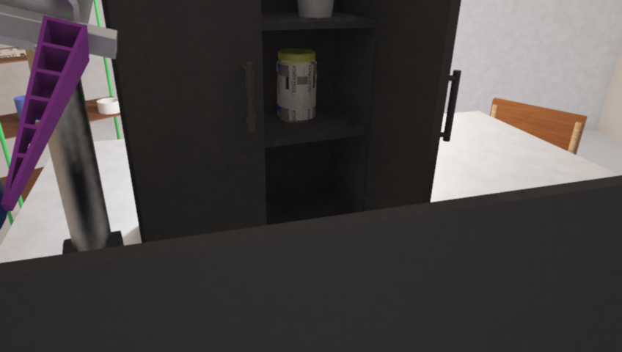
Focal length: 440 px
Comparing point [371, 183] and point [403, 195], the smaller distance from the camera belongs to point [403, 195].
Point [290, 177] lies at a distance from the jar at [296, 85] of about 9.5 inches.
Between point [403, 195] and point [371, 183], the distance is 5.0 inches.
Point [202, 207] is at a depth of 28.9 inches.
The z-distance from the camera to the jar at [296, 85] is 31.7 inches.
